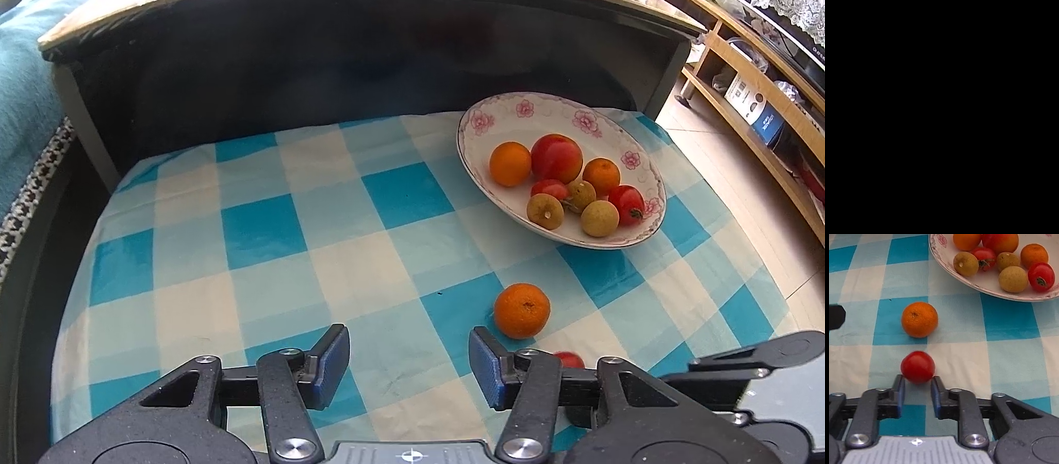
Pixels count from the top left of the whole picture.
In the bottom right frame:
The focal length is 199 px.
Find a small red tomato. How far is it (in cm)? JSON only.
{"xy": [918, 366], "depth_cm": 13.8}
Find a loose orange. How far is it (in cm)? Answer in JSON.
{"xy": [919, 320], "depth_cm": 17.0}
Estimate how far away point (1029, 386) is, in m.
0.150
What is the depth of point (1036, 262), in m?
0.174
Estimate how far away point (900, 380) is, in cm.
12.4
